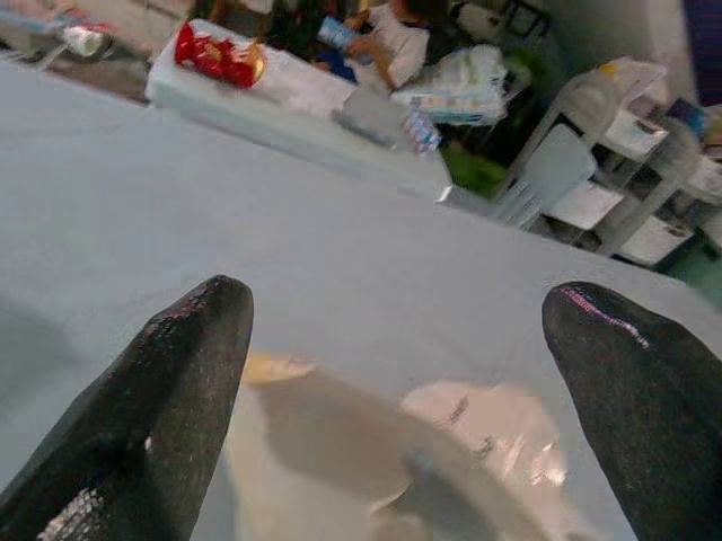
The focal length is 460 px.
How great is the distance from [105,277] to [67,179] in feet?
0.198

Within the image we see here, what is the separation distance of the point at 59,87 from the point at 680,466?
11.62 inches

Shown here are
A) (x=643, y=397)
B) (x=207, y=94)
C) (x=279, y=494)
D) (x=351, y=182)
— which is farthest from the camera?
(x=207, y=94)

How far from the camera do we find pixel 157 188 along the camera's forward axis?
0.709 ft

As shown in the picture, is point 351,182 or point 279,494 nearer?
point 279,494

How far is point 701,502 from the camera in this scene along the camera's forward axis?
6.3 centimetres

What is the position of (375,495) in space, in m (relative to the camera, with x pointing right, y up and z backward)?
(0.004, -0.075, -0.149)

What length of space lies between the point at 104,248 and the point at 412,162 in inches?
37.76

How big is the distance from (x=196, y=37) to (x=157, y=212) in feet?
3.065

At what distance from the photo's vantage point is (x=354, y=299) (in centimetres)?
22.0

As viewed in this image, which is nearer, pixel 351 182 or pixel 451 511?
pixel 451 511

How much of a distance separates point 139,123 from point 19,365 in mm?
159

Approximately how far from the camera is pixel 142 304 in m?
0.165

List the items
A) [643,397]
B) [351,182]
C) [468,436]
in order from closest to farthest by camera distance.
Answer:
1. [643,397]
2. [468,436]
3. [351,182]

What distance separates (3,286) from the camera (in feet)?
0.484

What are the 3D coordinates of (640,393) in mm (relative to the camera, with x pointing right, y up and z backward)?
(44, -20, -72)

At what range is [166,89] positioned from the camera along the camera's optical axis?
0.882 metres

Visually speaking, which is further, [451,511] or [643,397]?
[451,511]

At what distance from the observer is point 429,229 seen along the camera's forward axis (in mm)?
309

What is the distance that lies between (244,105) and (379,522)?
93.4 centimetres

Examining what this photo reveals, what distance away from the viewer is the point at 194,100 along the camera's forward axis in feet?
2.912

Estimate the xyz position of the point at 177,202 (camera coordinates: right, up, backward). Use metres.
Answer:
(-0.087, 0.031, -0.215)

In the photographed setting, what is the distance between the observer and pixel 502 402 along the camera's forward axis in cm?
20.6
